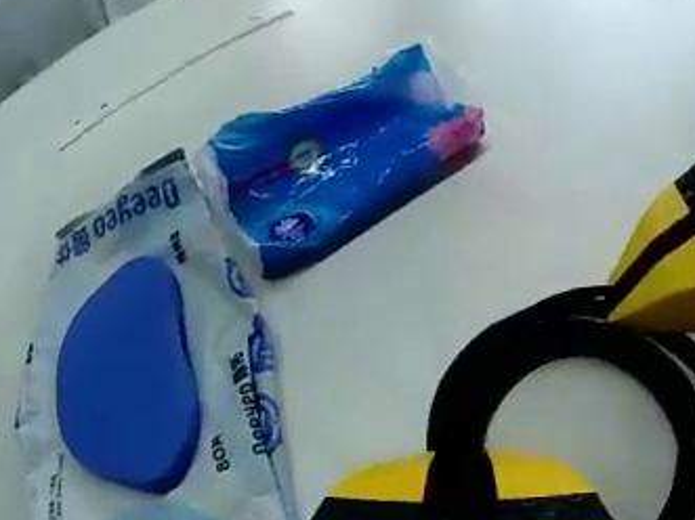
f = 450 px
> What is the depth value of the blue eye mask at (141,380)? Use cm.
~16.0 centimetres
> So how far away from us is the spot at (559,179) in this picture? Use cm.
~19.5 centimetres
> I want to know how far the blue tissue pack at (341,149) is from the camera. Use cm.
~21.9 centimetres
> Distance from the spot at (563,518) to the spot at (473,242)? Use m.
~0.130 metres
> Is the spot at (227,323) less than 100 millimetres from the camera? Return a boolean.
false
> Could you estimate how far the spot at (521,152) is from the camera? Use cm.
~21.3 centimetres
